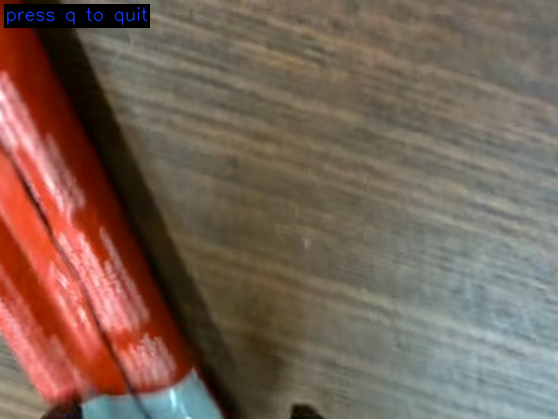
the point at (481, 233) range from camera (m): 0.084
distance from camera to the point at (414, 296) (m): 0.090
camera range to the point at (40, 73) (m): 0.071
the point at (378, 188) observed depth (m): 0.082
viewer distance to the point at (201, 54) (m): 0.074
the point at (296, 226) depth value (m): 0.086
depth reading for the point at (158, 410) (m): 0.094
